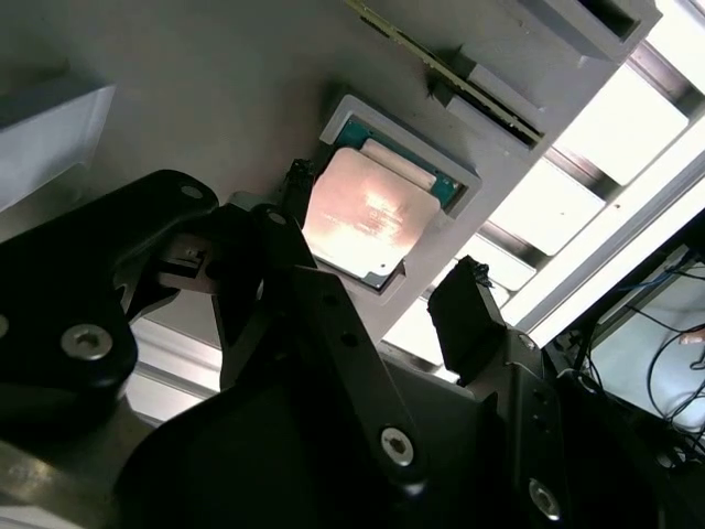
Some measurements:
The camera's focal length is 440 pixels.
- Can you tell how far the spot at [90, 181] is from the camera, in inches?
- approximately 6.5 in
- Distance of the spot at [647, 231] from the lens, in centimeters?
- approximately 18.6 cm
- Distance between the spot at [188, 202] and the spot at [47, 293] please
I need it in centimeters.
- approximately 3.9 cm
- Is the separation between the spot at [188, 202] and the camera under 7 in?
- yes
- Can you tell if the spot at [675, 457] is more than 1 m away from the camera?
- yes
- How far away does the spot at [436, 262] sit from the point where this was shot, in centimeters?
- approximately 18.6 cm
